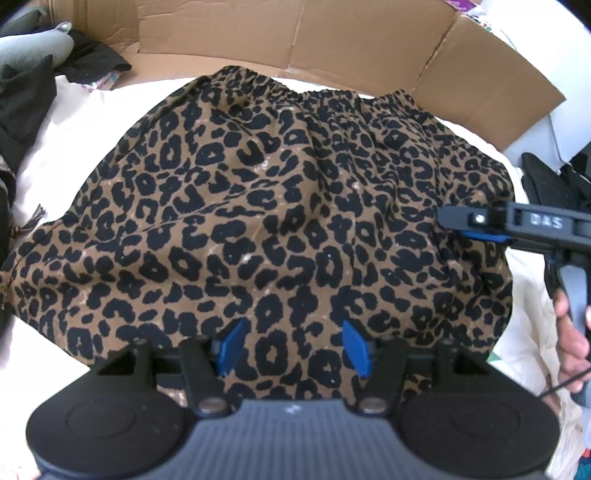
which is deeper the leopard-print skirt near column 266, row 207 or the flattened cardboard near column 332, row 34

the flattened cardboard

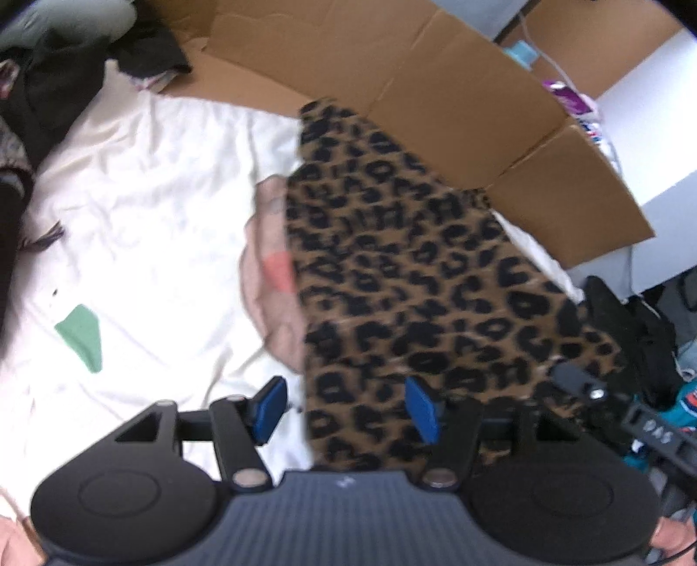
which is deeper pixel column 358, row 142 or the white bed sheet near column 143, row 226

pixel column 358, row 142

